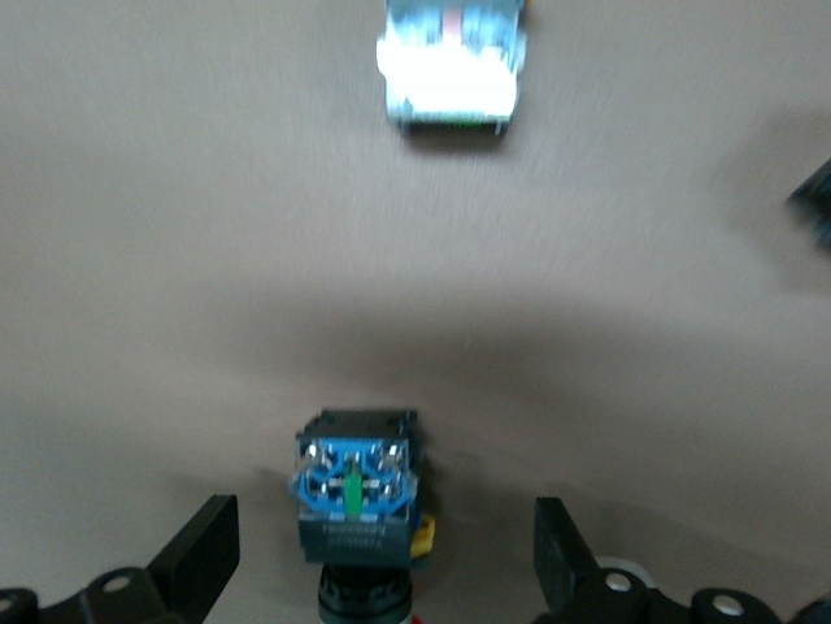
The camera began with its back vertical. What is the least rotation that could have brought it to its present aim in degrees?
81 degrees.

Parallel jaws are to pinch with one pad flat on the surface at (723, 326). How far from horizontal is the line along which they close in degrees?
90 degrees.

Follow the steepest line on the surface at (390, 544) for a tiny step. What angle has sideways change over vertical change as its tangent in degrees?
87 degrees.

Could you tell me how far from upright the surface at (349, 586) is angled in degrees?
72 degrees.

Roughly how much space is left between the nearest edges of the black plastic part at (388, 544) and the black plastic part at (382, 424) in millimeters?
16 millimetres.

